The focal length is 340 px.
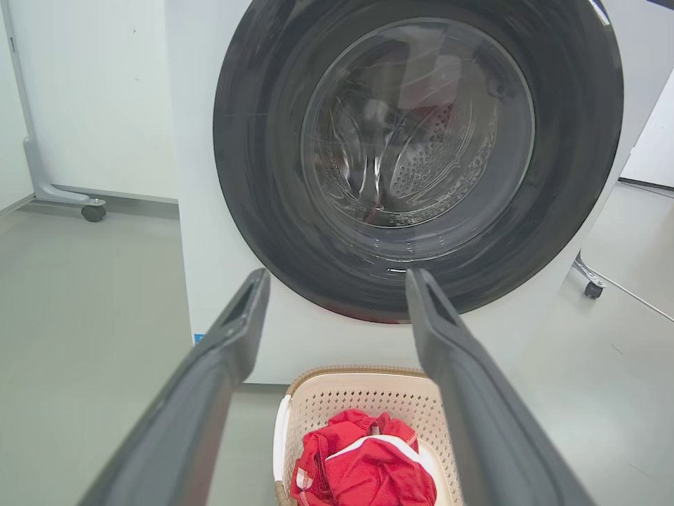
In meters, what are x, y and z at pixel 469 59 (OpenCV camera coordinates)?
(0.157, -0.230, 0.411)

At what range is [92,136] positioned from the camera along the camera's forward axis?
1.154m

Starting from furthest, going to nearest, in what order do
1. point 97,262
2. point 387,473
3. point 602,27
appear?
point 97,262 > point 387,473 > point 602,27

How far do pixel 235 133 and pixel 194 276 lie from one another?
0.238 meters

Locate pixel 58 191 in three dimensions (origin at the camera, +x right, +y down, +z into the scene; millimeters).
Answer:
(-1014, -225, 1218)

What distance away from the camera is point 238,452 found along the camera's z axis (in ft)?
1.874

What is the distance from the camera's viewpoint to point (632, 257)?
163.9 centimetres

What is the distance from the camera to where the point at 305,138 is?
44.1cm

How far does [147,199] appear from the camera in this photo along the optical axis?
4.159 ft

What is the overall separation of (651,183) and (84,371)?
4.020 metres

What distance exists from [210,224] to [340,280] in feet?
0.671

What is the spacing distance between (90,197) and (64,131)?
0.775 ft

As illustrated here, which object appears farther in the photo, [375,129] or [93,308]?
[93,308]

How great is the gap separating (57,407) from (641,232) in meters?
2.707

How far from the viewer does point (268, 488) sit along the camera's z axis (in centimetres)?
52.3

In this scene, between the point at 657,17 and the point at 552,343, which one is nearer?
the point at 657,17

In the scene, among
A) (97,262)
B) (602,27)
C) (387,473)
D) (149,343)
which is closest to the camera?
(602,27)

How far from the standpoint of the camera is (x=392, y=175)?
507mm

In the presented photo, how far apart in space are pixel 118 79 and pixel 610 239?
2.319 meters

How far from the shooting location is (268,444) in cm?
58.7

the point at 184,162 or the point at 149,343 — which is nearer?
the point at 184,162

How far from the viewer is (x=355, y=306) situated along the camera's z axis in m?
0.528

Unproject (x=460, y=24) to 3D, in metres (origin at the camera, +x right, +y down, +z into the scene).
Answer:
(0.133, -0.247, 0.374)
